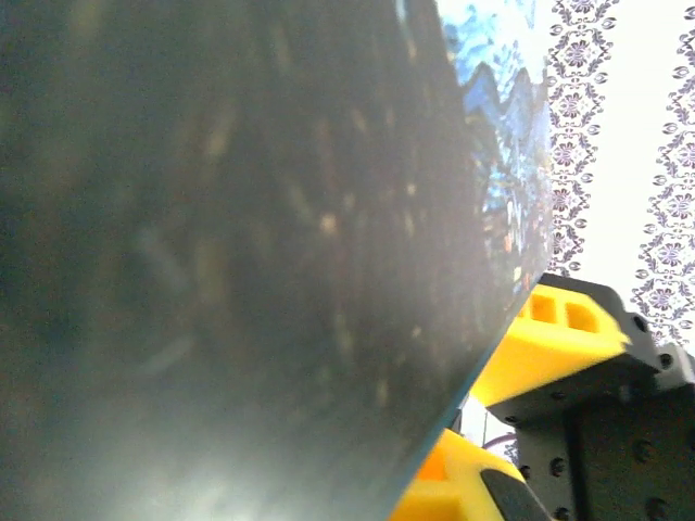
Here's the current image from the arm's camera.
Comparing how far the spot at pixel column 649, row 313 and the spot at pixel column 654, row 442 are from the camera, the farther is the spot at pixel column 649, row 313.
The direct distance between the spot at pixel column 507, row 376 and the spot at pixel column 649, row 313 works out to 54 cm.
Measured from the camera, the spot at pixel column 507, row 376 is 14 cm away.
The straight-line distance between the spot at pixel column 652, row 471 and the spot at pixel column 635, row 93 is 53 cm.
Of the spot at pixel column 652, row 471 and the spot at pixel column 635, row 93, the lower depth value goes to the spot at pixel column 652, row 471.
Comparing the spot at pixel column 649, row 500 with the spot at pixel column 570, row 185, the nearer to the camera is the spot at pixel column 649, row 500.
